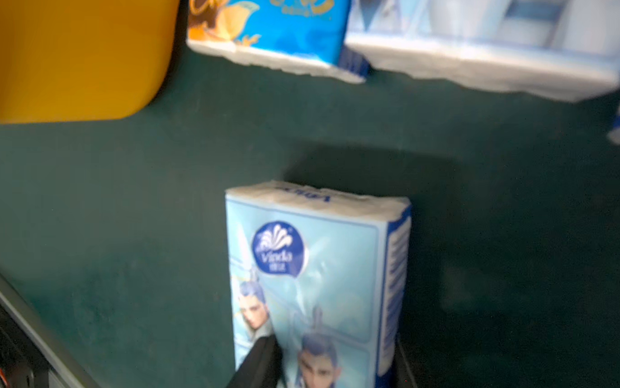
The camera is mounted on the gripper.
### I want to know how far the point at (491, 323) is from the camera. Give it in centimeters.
8.4 cm.

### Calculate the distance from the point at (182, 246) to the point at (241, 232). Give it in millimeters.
78 mm.

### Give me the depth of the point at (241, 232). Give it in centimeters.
8.9 cm.

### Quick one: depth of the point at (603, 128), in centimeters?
6.8 cm.

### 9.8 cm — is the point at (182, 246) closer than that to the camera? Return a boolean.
False

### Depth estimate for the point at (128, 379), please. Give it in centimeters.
19.6 cm.

